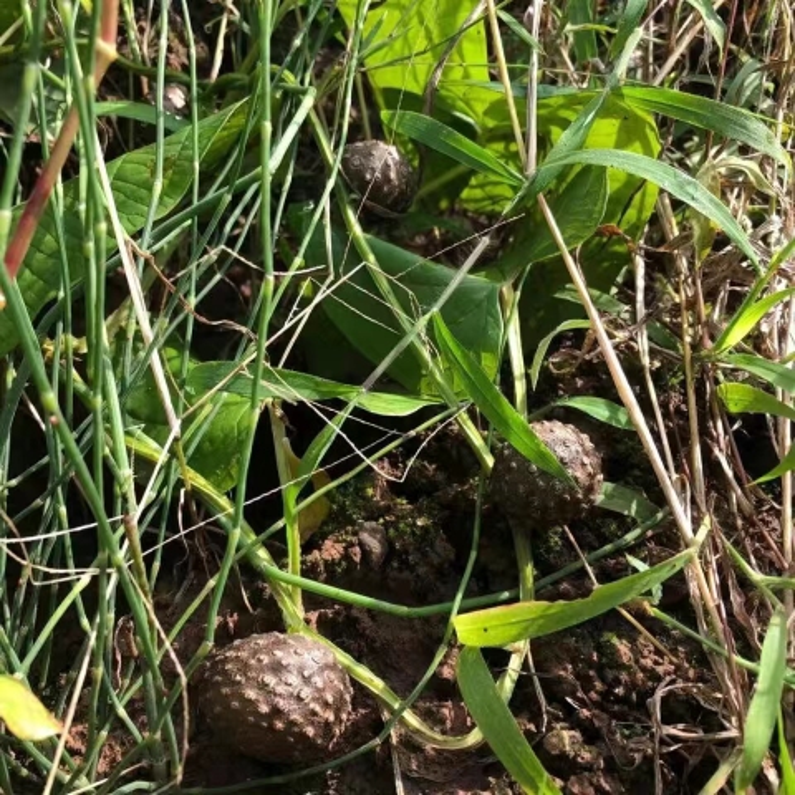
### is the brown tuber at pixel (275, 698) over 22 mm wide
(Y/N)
Y

